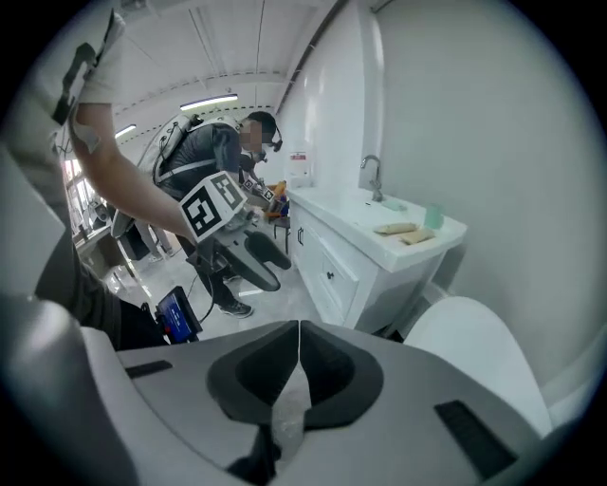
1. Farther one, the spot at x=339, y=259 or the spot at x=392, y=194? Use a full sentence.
Looking at the spot at x=339, y=259 and the spot at x=392, y=194, the one further back is the spot at x=392, y=194.
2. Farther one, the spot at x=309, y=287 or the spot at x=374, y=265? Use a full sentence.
Looking at the spot at x=309, y=287 and the spot at x=374, y=265, the one further back is the spot at x=309, y=287.
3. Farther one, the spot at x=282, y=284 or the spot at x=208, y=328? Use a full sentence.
Looking at the spot at x=282, y=284 and the spot at x=208, y=328, the one further back is the spot at x=282, y=284.
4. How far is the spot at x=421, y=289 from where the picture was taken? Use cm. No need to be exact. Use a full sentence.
The camera sees the spot at x=421, y=289 at a depth of 57 cm.
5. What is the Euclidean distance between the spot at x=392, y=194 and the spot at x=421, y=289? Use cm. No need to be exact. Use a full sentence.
The actual distance between the spot at x=392, y=194 and the spot at x=421, y=289 is close to 69 cm.
